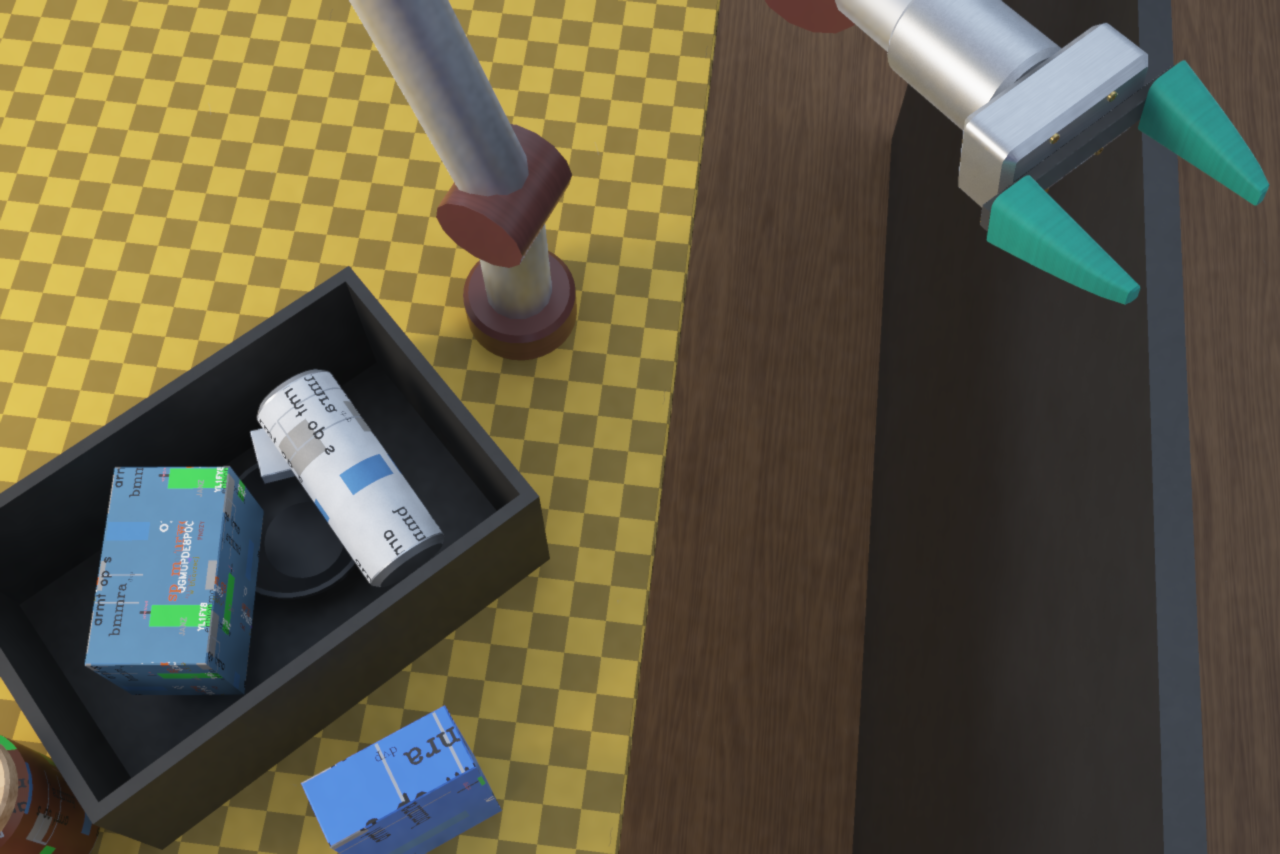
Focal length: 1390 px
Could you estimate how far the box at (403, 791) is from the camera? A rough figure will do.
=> Around 28 in.
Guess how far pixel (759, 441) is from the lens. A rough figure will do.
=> The camera is 73 in from pixel (759, 441).
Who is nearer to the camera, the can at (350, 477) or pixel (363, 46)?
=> Going with the can at (350, 477).
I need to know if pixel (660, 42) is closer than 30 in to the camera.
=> no
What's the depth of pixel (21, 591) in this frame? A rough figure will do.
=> Depth: 35 in.
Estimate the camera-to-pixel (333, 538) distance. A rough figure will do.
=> 36 in from the camera.
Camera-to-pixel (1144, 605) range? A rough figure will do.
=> Roughly 28 in.
